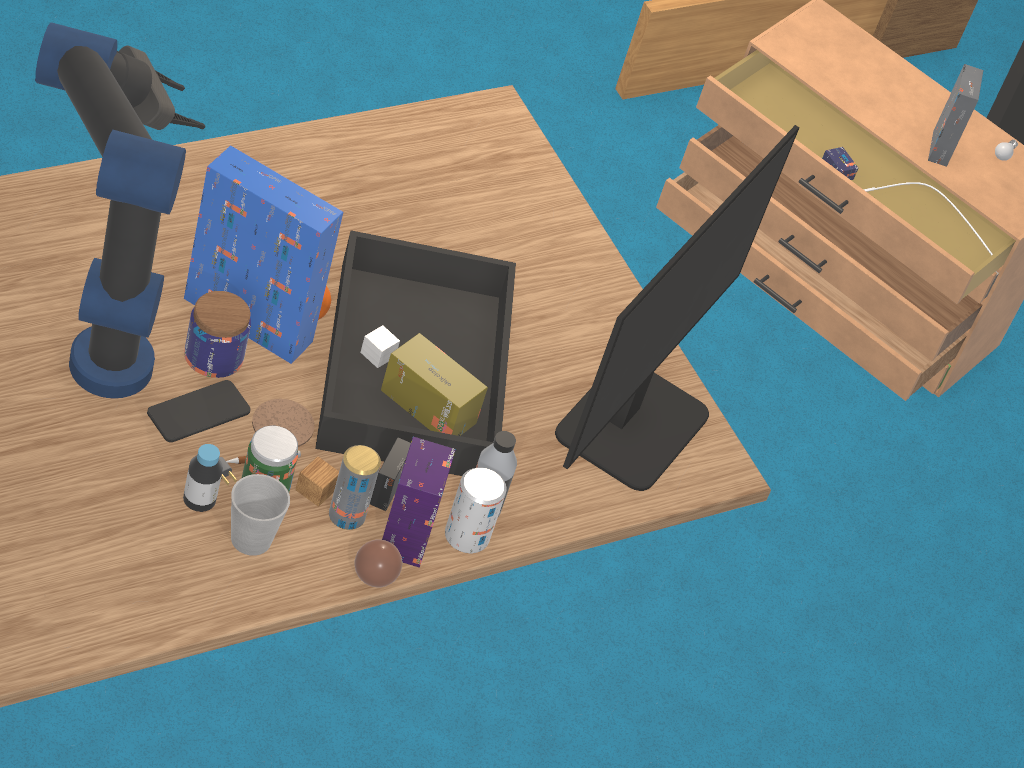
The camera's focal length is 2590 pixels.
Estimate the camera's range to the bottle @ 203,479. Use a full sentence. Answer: The bottle @ 203,479 has a depth from the camera of 3.59 m.
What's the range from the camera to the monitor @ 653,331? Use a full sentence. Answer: The range from the camera to the monitor @ 653,331 is 3.65 m.
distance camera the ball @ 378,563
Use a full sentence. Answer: The camera sees the ball @ 378,563 at a depth of 3.58 m.
